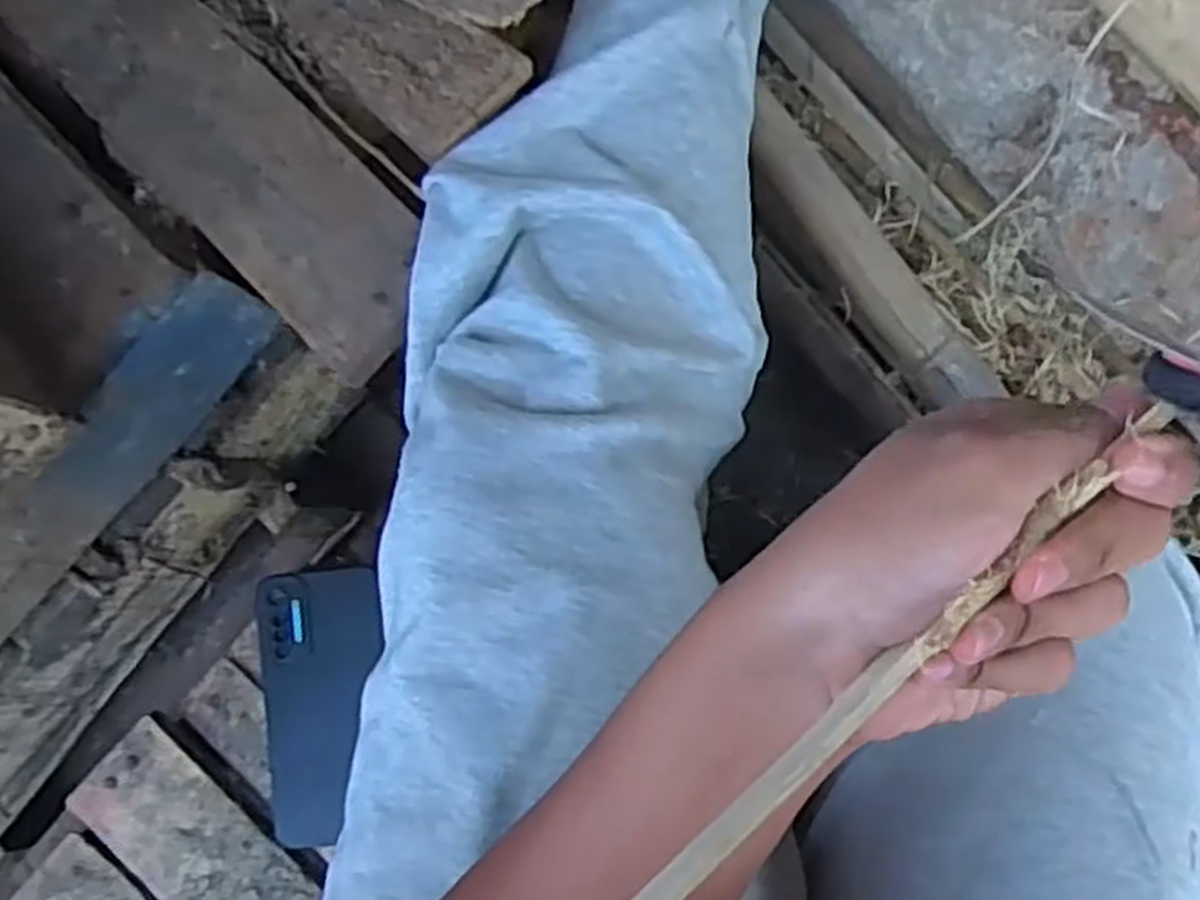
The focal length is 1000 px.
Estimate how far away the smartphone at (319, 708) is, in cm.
60.2
